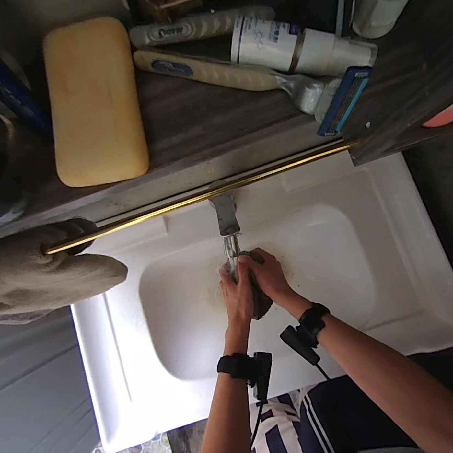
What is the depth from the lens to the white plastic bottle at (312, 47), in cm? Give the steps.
Edge pixels: (231, 36), (374, 63)
True span across the line of sight: about 8.0 cm
Span in pixels = sqrt((374 - 231)^2 + (63 - 36)^2) = 146 px
Focal length: about 240 px
Distance = focal length * true span / span in pixels = 240 * 8.0 / 146 = 13.2 cm
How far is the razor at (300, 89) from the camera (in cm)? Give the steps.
Edge pixels: (134, 62), (368, 81)
True span across the line of sight: about 13.4 cm
Span in pixels = sqrt((368 - 134)^2 + (81 - 62)^2) = 235 px
Distance = focal length * true span / span in pixels = 240 * 13.4 / 235 = 13.7 cm
